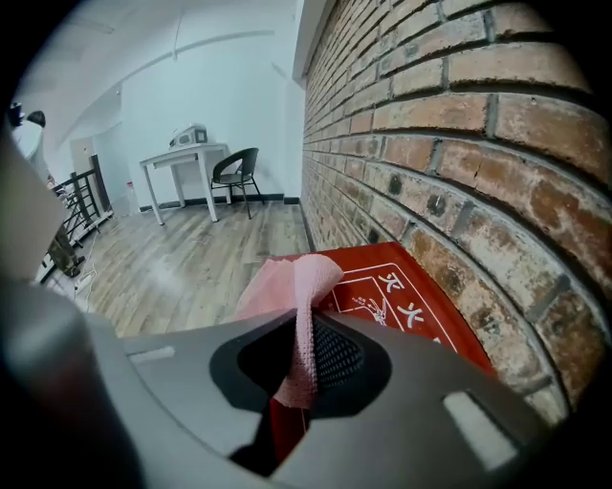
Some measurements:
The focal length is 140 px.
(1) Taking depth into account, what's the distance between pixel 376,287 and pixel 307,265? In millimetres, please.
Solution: Roughly 74 mm.
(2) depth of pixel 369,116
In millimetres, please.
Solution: Roughly 249 mm.
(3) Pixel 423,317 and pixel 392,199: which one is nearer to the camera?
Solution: Pixel 423,317.
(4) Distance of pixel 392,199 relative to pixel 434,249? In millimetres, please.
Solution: Roughly 116 mm.
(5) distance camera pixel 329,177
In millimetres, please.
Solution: Roughly 580 mm.
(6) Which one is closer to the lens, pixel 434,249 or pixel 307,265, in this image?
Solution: Pixel 307,265.
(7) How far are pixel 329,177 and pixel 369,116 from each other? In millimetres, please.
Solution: Roughly 334 mm.
